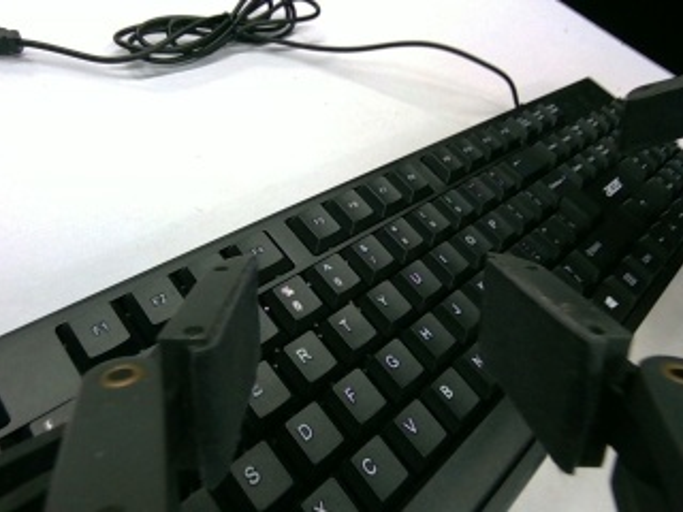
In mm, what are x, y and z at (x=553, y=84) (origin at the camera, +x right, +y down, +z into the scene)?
(169, -137, 372)

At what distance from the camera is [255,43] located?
286 millimetres

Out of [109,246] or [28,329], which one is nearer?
[28,329]

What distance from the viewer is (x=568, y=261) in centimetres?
21.3

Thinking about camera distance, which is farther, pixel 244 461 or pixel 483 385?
pixel 483 385

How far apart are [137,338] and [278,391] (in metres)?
0.045

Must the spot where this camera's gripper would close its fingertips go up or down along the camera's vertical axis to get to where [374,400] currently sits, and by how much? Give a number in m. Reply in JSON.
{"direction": "down", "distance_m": 0.037}

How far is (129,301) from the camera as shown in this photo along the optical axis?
0.141 meters

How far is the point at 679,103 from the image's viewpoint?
18.3 cm

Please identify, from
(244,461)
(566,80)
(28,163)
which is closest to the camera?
(244,461)

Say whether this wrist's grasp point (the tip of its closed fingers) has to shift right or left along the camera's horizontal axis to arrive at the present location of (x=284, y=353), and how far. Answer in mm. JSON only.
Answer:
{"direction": "left", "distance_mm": 25}

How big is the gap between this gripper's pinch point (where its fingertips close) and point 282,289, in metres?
0.052

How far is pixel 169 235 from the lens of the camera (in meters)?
0.184

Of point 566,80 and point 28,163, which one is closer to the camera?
point 28,163

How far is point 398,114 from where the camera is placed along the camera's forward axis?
11.19 inches

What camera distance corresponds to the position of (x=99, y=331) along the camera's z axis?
13.1 cm

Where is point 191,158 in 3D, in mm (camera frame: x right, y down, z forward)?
(-70, -45, 213)

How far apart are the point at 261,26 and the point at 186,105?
0.277ft

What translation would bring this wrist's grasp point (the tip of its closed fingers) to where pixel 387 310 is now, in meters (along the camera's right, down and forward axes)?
(0.009, 0.012, 0.051)

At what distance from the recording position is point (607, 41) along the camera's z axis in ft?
1.568

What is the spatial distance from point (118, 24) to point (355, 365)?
23.8 centimetres

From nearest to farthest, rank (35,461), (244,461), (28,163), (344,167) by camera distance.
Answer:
1. (35,461)
2. (244,461)
3. (28,163)
4. (344,167)

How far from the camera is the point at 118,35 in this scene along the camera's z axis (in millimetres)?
238

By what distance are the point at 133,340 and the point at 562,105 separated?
30.0 cm

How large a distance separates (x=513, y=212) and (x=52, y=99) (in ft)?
0.729

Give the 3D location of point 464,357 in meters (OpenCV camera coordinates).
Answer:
(0.043, 0.036, 0.164)

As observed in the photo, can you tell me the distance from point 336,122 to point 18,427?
205mm
